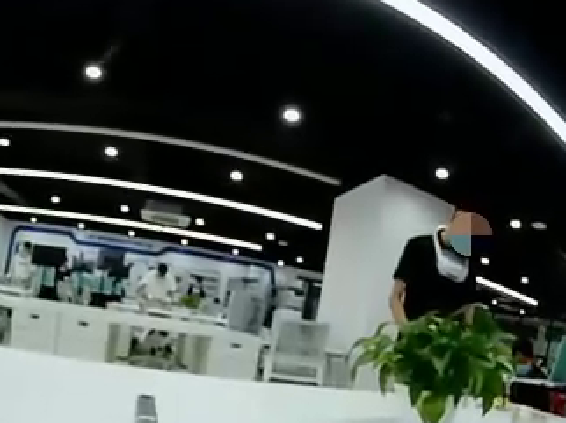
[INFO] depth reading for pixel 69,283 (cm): 471
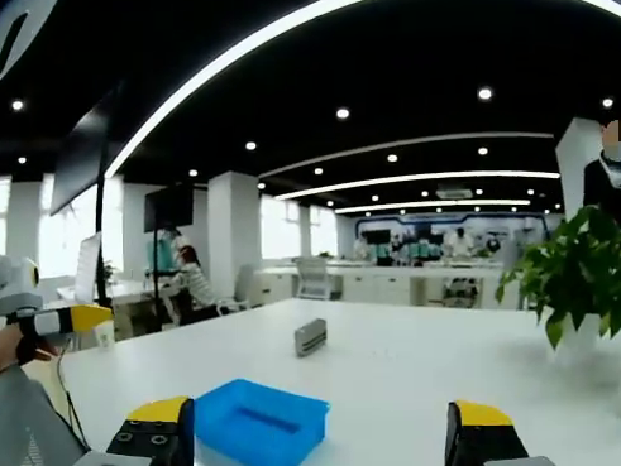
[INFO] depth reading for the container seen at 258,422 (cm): 31
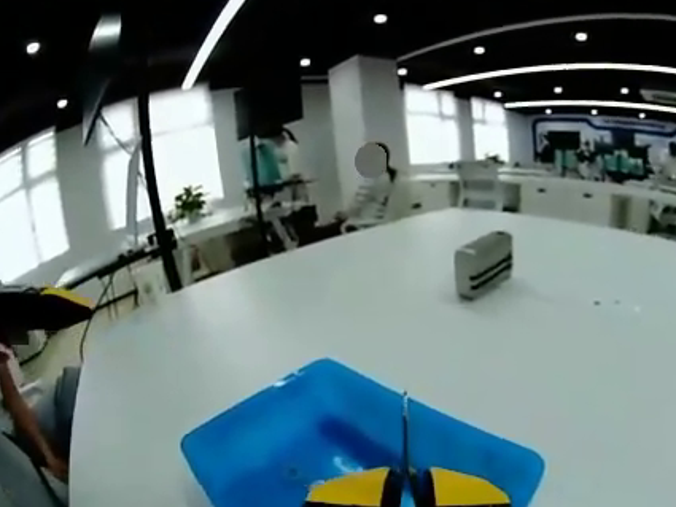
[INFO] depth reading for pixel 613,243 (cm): 57
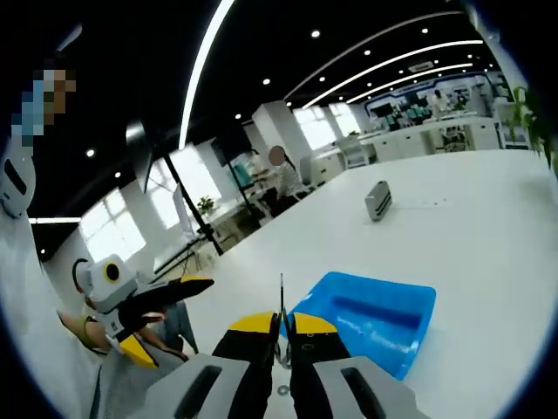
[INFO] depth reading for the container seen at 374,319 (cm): 20
